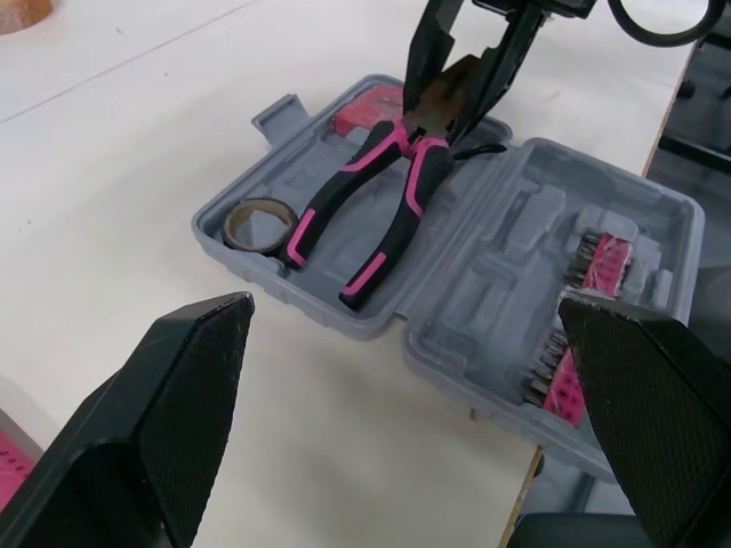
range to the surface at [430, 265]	9.2 inches
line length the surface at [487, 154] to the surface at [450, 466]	7.9 inches
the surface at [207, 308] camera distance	3.3 inches
